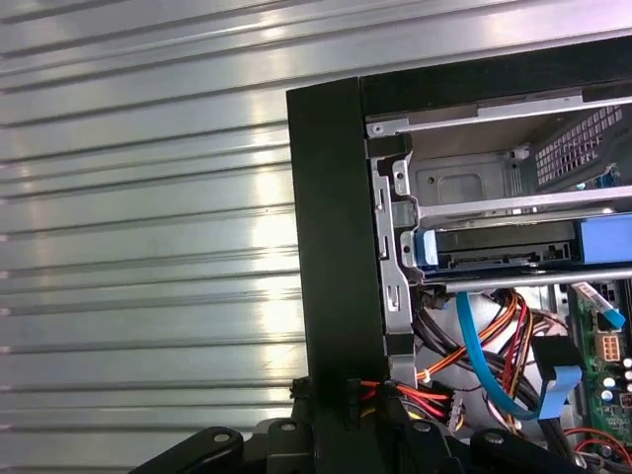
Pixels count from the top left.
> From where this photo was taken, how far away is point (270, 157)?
0.378 metres.
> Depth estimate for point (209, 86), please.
0.389 metres.
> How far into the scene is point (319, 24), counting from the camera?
0.372 metres.
